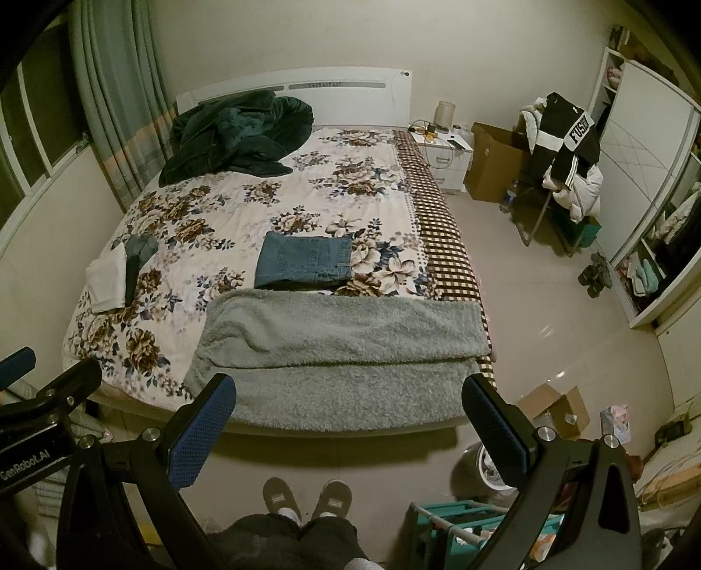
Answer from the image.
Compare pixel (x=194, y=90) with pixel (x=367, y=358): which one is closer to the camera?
pixel (x=367, y=358)
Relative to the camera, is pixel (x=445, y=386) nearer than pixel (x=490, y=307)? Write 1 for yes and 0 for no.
1
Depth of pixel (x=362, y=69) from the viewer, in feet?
roughly 4.9 feet
